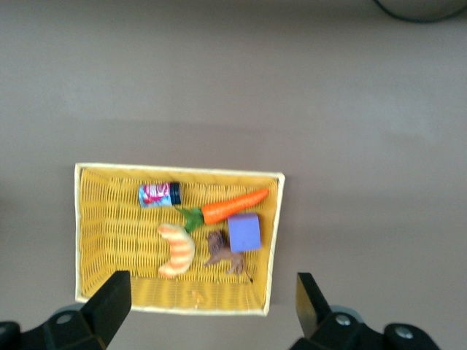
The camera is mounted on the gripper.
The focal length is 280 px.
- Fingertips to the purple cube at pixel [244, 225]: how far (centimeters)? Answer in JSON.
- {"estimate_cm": 38.7}
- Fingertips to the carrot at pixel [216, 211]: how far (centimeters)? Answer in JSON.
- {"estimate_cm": 40.2}
